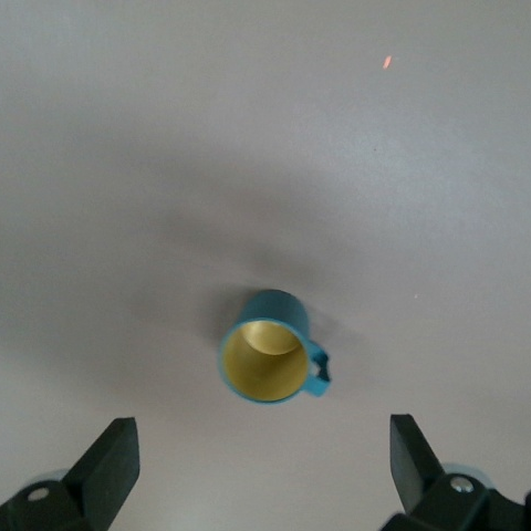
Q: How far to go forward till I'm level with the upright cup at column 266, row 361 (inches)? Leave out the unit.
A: 11.4
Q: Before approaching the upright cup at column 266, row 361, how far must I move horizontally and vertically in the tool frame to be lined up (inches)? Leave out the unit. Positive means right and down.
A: (-0.6, 2.9)
